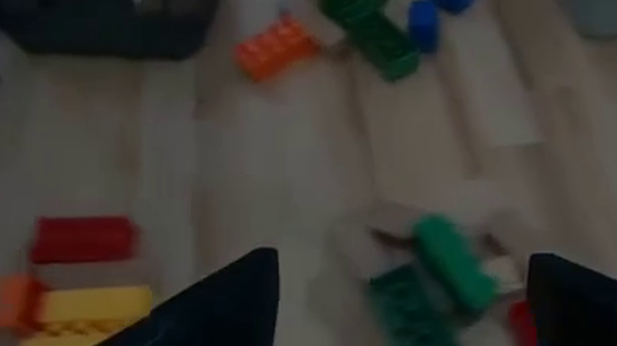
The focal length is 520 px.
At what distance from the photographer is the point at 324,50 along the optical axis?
46.7 cm

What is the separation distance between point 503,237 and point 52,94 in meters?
0.395

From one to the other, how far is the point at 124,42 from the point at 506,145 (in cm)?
33.5

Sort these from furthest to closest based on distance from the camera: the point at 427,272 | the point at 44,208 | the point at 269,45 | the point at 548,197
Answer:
the point at 269,45, the point at 44,208, the point at 548,197, the point at 427,272

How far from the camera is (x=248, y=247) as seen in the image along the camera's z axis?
37.8 cm

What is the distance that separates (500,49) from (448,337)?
273mm

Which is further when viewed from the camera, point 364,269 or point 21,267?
point 21,267

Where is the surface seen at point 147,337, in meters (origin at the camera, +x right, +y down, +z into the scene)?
(-0.021, 0.021, 0.070)

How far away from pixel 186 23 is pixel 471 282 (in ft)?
1.045

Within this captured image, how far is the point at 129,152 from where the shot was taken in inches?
17.14

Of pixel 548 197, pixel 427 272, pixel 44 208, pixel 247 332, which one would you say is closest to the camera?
pixel 247 332

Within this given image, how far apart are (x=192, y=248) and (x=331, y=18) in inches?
9.25

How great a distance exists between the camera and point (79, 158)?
43.8cm

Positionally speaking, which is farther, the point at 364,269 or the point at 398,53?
the point at 398,53

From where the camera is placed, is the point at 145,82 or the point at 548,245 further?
the point at 145,82

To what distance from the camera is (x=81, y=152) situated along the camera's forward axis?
17.36 inches

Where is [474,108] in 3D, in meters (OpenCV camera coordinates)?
(0.137, -0.053, 0.420)

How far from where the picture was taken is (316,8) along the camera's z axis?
47.9cm

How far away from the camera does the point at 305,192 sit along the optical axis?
15.63 inches

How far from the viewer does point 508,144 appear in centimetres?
39.8

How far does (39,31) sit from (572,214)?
0.463 metres

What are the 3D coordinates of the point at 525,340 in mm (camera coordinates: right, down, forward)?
(131, 101, 301)

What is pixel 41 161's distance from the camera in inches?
17.35
